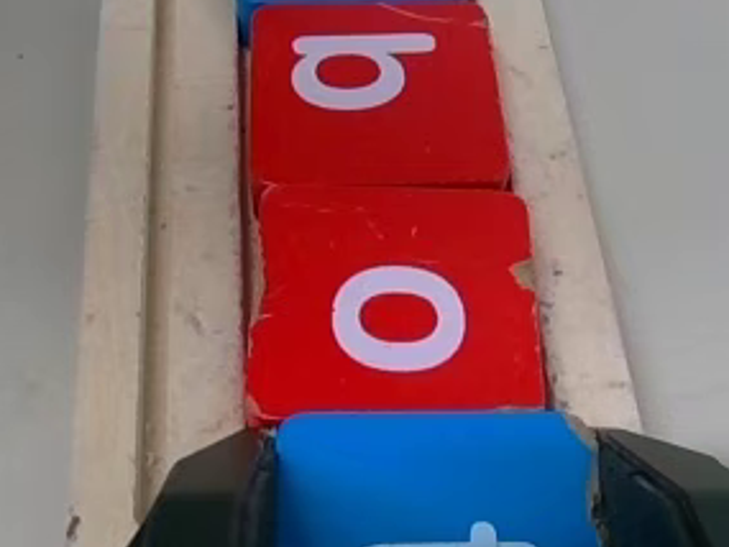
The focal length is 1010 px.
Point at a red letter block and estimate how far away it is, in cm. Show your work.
Location: (397, 305)
Edge pixels: (262, 305), (533, 305)
Size in the image = 533 − 262 = 271 px
True size ≈ 2.9 cm
Distance = focal length × true size ÷ size in the image = 1010 × 2.9 ÷ 271 = 10.8 cm
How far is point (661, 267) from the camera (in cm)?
12.3
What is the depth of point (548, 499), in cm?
9.0
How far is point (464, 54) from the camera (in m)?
0.127
